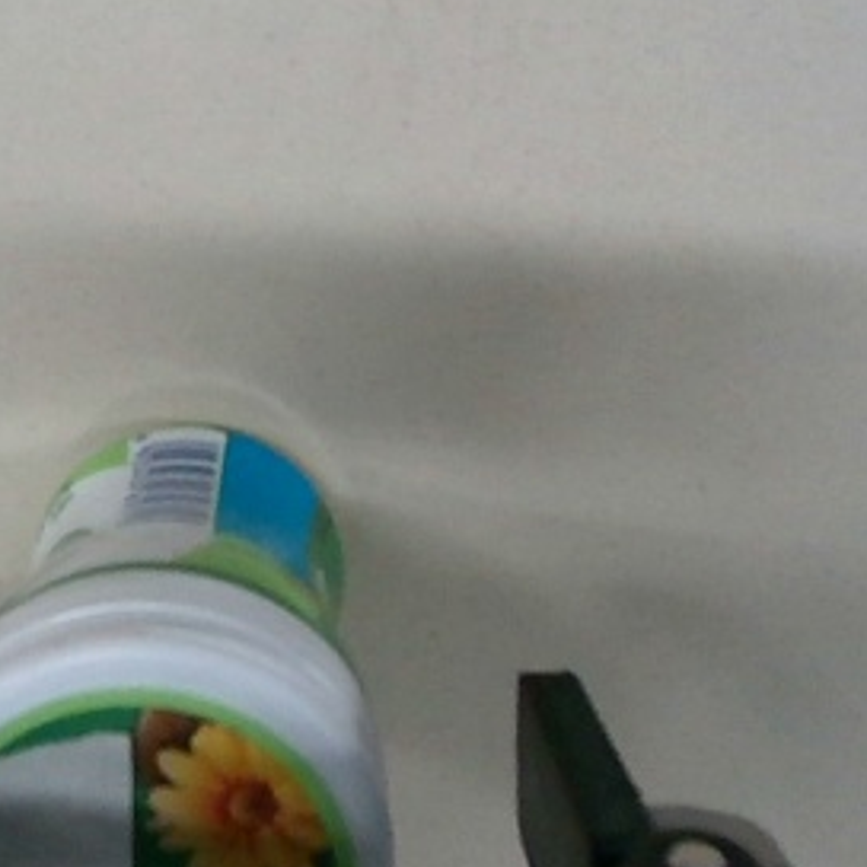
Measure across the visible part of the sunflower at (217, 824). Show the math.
Actual size: about 1.4 cm
Endpoints: (176, 850), (293, 778)
Size in pixels = sqrt((293 - 176)^2 + (850 - 778)^2) = 137 px
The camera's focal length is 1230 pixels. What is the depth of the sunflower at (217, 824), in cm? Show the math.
Distance = focal length * actual size / size in pixels = 1230 * 1.4 / 137 = 12.6 cm
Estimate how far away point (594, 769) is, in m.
0.115
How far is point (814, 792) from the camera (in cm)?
21.9
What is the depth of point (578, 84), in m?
0.196
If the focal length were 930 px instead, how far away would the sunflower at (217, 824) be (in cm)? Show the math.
Distance = focal length * actual size / size in pixels = 930 * 1.4 / 137 = 9.5 cm
